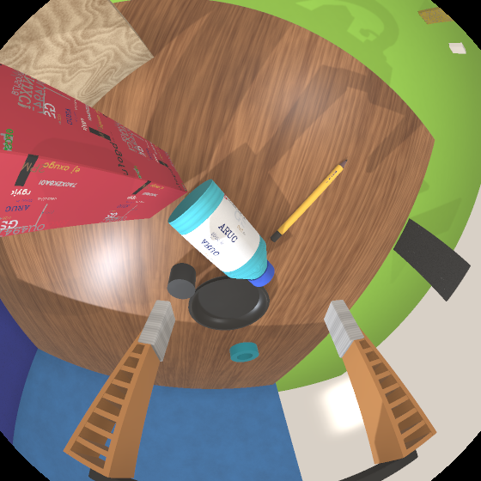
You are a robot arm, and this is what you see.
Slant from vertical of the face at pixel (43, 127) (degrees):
0
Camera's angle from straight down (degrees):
32
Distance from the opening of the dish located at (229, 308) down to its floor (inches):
0.5
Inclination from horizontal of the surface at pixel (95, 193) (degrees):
64
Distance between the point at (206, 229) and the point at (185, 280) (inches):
3.1
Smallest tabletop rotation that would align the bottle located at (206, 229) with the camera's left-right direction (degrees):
53
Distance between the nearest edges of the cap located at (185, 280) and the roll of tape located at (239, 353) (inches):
7.3
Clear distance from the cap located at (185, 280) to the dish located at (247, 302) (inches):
0.2
